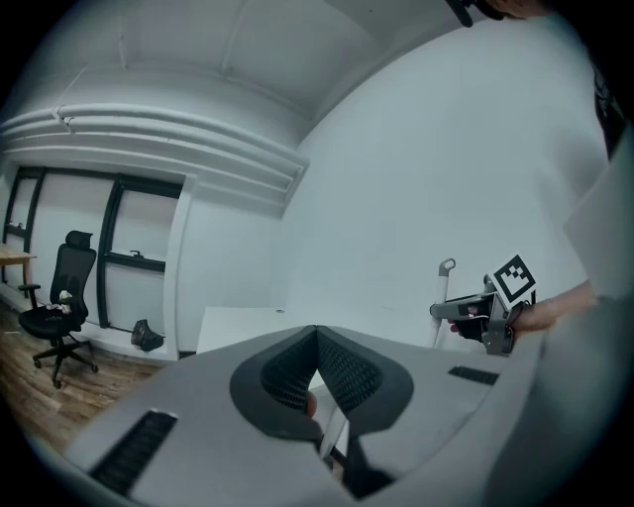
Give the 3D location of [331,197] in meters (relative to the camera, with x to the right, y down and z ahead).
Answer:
(0.090, -0.358, 0.924)

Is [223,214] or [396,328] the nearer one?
[396,328]

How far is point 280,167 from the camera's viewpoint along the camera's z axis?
134.3 centimetres

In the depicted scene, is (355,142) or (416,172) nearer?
(416,172)

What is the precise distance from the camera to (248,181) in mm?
1437

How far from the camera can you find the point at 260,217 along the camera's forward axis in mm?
1523

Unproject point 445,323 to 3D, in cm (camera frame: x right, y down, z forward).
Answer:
(37.9, 20.8, 34.0)

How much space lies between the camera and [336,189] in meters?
0.891

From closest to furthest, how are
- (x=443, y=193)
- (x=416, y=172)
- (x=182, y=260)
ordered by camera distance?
(x=443, y=193), (x=416, y=172), (x=182, y=260)

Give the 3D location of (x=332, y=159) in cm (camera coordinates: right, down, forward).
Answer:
(10.9, -67.8, 98.1)

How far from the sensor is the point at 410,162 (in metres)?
0.503

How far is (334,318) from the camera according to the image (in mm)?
727

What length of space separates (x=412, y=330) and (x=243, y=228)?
5.113 feet

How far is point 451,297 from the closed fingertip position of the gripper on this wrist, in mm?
456

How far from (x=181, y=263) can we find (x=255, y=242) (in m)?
0.747

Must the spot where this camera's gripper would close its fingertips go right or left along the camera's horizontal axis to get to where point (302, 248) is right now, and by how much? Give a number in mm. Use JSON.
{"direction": "left", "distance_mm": 118}

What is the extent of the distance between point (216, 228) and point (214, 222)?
0.062 m

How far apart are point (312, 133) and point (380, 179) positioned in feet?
4.213

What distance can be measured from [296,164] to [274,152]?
0.304 meters

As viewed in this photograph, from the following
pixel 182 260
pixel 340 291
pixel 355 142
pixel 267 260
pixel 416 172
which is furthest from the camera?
pixel 267 260

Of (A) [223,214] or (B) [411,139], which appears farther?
(A) [223,214]

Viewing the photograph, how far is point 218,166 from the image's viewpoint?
1244 mm

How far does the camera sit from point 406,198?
0.511 meters

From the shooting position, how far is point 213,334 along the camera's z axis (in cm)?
56.4

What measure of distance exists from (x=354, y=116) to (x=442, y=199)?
932 mm

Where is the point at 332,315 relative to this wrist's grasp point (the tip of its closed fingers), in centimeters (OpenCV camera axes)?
(7.1, 27.0, 63.5)

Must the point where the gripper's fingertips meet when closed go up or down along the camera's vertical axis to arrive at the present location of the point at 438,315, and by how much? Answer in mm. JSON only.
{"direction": "down", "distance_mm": 61}
